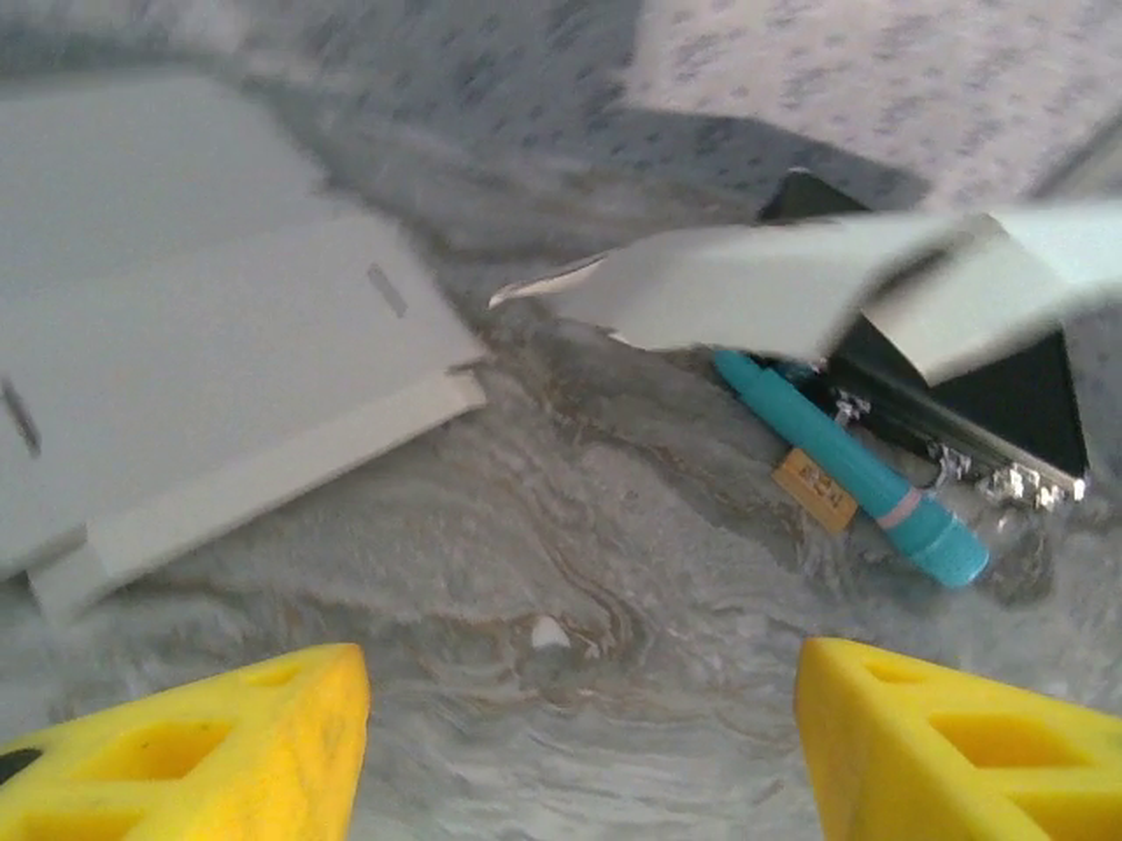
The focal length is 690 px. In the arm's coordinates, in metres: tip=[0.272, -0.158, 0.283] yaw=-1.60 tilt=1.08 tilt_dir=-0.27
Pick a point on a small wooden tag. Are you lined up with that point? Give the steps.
Small wooden tag: at (800, 477)
Going straight down, the gripper lands at: (341, 810)
Error right in the picture ≈ 0.274 m
Error up in the picture ≈ 0.212 m
Picture right, in the arm's axes = (cos(yaw), sin(yaw)) = (cos(-1.60), sin(-1.60)) = (-0.029, -1.000)
Picture up, in the arm's axes = (-sin(yaw), cos(yaw)) = (1.000, -0.029)
Move = error right × picture right + error up × picture up = 0.274 × (-0.029, -1.000) + 0.212 × (1.000, -0.029) = (0.204, -0.280) m
Goal = tip + move = (0.272, -0.158) + (0.204, -0.280) = (0.476, -0.438) m
Distance to move = √(0.204² + (-0.280)²) = 0.346 m
Lined up (within 0.02 m)? 0.346 ≥ 0.02, so no
